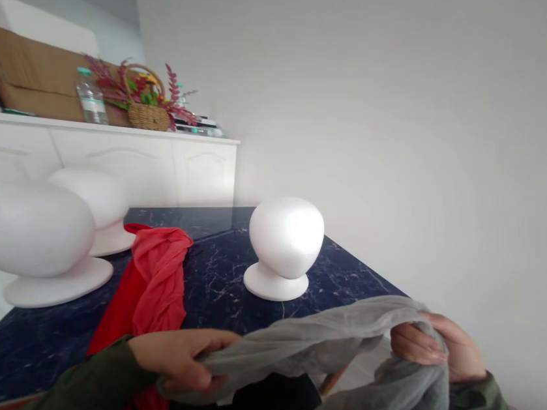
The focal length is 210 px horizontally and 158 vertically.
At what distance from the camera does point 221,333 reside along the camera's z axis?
0.762 ft

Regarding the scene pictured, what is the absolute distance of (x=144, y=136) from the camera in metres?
0.860

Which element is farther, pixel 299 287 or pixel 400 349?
pixel 299 287

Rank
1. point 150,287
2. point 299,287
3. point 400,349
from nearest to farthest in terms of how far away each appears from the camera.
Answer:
point 400,349, point 150,287, point 299,287

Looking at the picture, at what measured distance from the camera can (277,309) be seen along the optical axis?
41.2 cm

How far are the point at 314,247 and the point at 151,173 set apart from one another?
2.986 ft

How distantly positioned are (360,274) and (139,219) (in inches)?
32.85

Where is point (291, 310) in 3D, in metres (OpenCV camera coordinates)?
(0.038, 0.296, 0.412)

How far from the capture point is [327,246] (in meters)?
0.730

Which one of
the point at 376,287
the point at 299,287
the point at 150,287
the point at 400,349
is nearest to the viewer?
the point at 400,349

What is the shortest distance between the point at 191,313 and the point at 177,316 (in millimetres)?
42

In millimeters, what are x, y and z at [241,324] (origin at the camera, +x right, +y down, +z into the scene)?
(-60, 299, 365)

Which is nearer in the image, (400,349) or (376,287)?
(400,349)

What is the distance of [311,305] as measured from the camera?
431 mm

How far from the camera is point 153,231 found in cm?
60.8

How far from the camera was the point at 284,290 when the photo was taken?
0.442m

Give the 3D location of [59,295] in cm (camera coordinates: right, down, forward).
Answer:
(-37.3, 21.0, 34.4)

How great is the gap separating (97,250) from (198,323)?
13.90 inches

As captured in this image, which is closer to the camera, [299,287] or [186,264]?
[299,287]

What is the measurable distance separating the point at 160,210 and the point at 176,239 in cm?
38.0

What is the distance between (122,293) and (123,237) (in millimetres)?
239

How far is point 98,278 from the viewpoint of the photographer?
0.426 metres

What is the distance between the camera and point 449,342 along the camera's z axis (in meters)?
0.194
